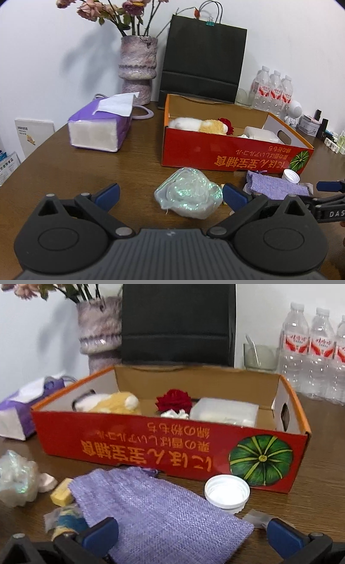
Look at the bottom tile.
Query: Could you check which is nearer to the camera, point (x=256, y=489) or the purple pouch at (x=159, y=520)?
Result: The purple pouch at (x=159, y=520).
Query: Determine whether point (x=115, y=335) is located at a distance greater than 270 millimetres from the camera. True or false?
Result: True.
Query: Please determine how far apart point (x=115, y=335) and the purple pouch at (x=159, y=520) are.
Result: 50.8 centimetres.
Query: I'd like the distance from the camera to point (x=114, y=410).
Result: 28.8 centimetres.
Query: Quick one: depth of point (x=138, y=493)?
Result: 19.3 centimetres.
